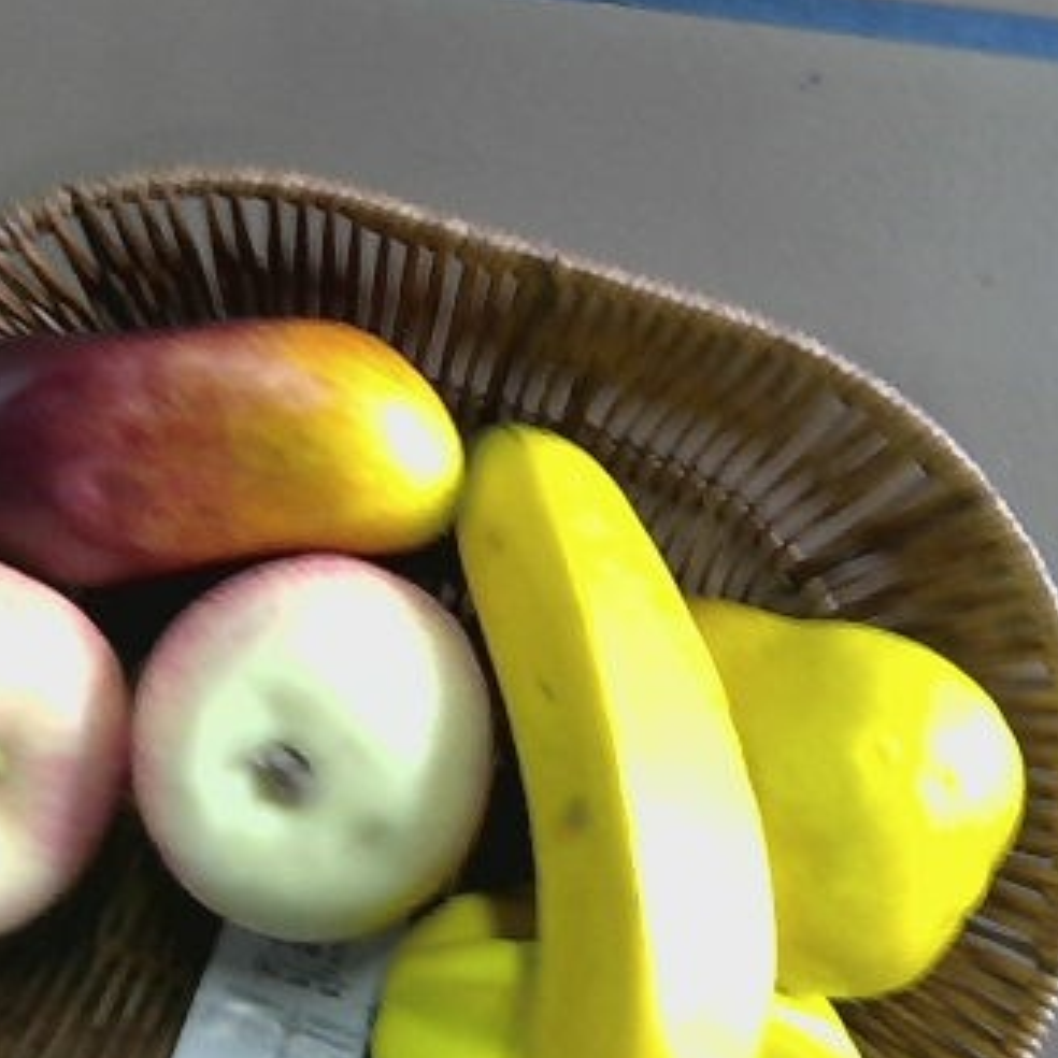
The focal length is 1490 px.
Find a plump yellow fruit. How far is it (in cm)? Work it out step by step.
Pixel: (885, 756)
Endpoints: (842, 620), (924, 972)
Apparent size = √((924 − 842)² + (972 − 620)²) = 361 px
Physical size ≈ 7.1 cm
Distance = focal length × physical size ÷ apparent size = 1490 × 7.1 ÷ 361 = 29.3 cm
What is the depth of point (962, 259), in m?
0.361
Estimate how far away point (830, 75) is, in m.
0.363
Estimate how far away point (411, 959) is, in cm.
31.7
